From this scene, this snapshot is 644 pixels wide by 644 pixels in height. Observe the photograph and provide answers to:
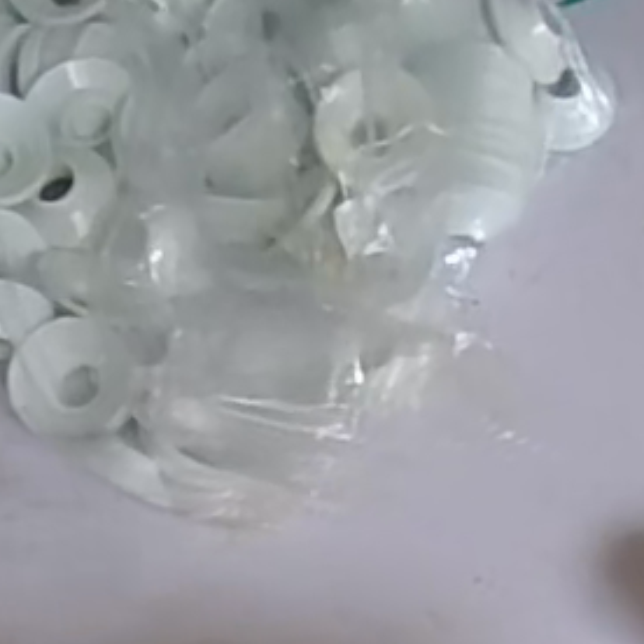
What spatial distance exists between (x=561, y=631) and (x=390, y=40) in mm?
291

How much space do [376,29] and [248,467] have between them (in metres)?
0.219

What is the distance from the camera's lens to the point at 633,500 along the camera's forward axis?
63.4cm

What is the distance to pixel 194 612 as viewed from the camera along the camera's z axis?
0.586 m

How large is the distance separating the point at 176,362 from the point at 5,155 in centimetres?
13.8

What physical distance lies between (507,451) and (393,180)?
136 millimetres

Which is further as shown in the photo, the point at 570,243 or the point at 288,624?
the point at 570,243

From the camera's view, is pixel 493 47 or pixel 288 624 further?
pixel 493 47

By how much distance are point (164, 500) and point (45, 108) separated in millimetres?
207

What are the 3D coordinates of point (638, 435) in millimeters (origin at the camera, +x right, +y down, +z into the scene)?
(156, 56, 648)

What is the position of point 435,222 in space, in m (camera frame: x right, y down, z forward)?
(0.053, -0.046, 0.619)

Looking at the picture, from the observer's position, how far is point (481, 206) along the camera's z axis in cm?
63.6

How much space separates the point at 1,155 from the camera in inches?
25.32

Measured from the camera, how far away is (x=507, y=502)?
2.006ft

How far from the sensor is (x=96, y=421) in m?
0.588

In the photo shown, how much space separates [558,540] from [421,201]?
171 millimetres

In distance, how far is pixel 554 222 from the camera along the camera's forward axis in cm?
68.4

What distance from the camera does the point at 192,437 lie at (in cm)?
59.9

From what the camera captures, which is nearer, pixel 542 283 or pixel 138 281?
pixel 138 281

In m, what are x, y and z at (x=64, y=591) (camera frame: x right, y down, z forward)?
(-0.118, 0.123, 0.587)

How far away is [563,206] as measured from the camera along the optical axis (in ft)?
2.256
